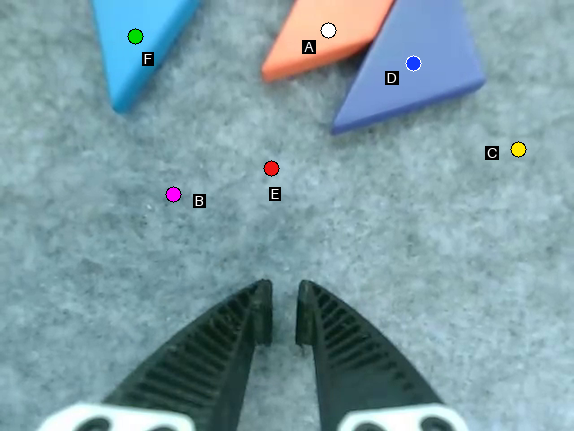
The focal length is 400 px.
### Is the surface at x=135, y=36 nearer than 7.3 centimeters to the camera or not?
No

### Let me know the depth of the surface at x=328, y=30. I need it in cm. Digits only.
11.5

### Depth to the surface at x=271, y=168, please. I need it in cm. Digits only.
12.3

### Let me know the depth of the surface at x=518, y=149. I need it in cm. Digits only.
12.1

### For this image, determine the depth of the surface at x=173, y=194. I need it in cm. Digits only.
12.3

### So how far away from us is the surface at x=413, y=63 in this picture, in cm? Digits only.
11.4

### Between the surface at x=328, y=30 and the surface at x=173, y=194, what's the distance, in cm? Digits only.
6.6

